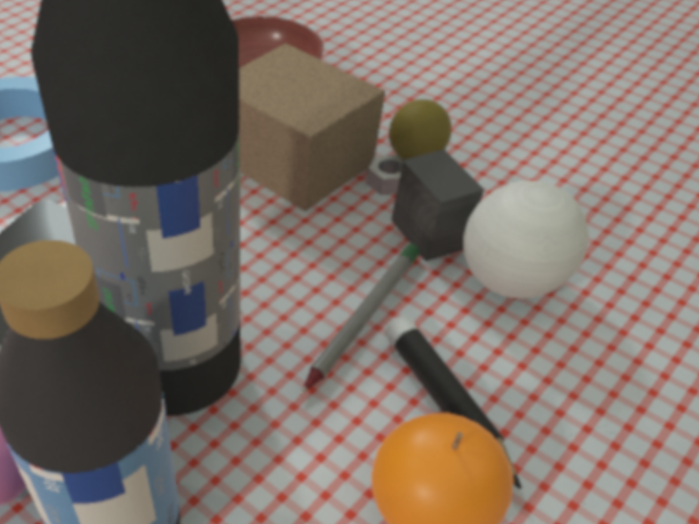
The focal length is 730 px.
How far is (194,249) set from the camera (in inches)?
11.79

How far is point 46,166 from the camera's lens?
1.621ft

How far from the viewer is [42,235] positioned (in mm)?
449

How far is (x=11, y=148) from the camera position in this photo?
48.5cm

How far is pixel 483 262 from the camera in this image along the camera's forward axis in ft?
1.413

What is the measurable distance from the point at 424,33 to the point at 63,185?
469mm

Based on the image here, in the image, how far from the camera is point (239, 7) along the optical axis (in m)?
0.704

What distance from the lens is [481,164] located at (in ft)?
1.828

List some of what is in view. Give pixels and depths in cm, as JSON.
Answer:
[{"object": "ball", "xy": [525, 239], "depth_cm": 41.6}, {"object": "pen", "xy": [359, 317], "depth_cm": 42.4}, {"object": "marker", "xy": [440, 378], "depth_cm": 38.9}]

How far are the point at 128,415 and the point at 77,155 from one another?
0.099 metres

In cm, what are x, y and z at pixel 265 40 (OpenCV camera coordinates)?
(-7.2, -18.1, 63.3)

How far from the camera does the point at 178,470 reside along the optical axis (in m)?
0.347

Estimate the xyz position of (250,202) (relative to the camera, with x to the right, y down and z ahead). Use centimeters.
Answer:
(-6.9, -4.0, 50.4)

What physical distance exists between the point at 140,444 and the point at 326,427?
148 millimetres
